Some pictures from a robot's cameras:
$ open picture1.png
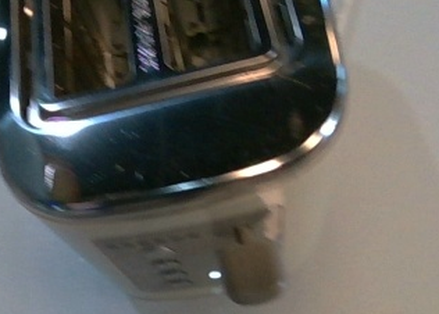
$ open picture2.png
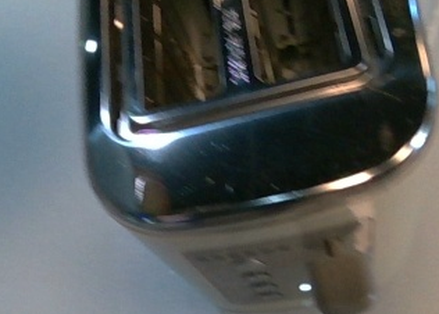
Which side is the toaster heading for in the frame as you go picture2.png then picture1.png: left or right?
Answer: left
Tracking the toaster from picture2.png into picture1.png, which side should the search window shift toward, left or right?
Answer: left
